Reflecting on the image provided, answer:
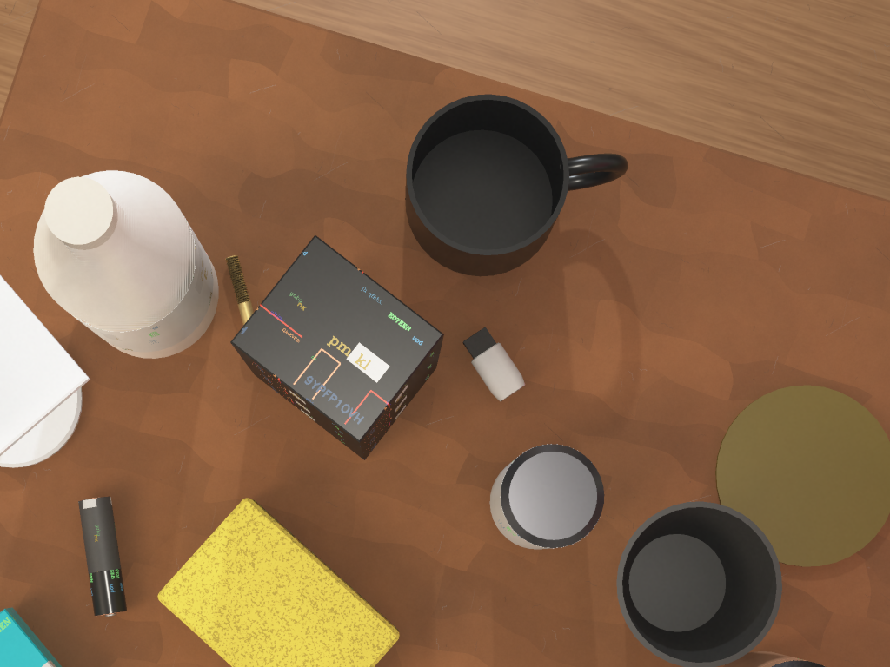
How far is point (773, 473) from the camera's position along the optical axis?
4.176 ft

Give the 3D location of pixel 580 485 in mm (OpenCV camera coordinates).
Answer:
(69, 77, 1140)

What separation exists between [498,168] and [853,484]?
10.65 inches

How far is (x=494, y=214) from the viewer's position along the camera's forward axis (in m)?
1.28

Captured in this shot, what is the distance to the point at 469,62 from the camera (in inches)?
81.97

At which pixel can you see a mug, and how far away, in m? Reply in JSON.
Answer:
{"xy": [492, 183], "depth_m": 1.286}

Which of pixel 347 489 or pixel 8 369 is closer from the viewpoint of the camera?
pixel 8 369

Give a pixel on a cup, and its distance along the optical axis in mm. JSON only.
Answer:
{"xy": [699, 584], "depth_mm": 1266}

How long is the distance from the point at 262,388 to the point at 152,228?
230 millimetres

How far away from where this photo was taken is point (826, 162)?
208.0 centimetres

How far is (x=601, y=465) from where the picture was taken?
1275mm

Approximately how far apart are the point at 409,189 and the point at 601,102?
908 millimetres

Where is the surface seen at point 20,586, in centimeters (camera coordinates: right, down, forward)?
(-23.9, 14.3, 126.1)

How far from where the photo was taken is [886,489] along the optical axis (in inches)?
50.14

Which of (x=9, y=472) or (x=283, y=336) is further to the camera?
(x=9, y=472)

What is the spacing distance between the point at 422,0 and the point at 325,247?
1036 millimetres

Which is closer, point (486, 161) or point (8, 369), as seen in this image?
point (8, 369)

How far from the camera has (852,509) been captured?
4.173 feet

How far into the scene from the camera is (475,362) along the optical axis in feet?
4.15
